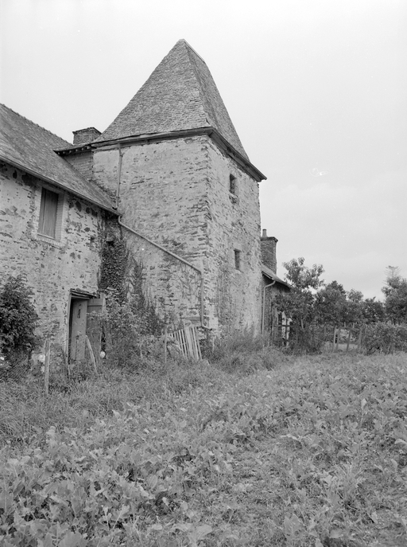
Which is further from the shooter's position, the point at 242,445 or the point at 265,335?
the point at 265,335

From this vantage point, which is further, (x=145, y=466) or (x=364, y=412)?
(x=364, y=412)

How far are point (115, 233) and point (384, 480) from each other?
10501 mm

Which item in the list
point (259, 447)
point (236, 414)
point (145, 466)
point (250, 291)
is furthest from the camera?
point (250, 291)

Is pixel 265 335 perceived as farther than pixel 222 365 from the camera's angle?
Yes

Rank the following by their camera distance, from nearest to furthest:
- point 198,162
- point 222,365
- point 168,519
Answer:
point 168,519
point 222,365
point 198,162

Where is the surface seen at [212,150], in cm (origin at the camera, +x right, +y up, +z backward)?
(28, 380, -1284)

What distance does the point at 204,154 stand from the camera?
12461 mm

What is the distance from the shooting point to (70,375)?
299 inches

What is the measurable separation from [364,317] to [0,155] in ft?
57.7

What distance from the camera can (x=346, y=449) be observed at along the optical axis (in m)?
4.30

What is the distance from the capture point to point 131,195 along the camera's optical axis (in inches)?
515

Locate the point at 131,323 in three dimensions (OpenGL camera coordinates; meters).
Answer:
(-1.60, -1.11, -9.23)

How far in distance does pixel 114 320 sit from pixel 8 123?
7078mm

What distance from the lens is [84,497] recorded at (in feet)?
10.8

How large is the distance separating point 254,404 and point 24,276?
639cm

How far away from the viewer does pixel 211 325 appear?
1188cm

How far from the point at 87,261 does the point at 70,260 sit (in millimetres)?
747

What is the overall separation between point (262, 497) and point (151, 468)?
1056 millimetres

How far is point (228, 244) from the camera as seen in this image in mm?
13430

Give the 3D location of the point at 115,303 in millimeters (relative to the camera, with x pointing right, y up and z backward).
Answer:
(-2138, -735, -10133)

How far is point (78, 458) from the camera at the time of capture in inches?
155

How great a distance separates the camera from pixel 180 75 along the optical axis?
14914 mm
